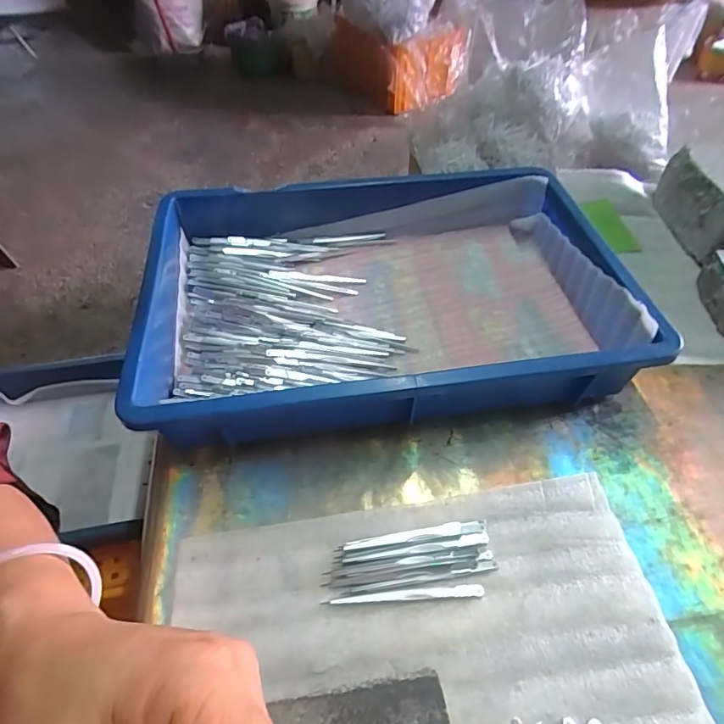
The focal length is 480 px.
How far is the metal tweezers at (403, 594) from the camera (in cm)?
32.5
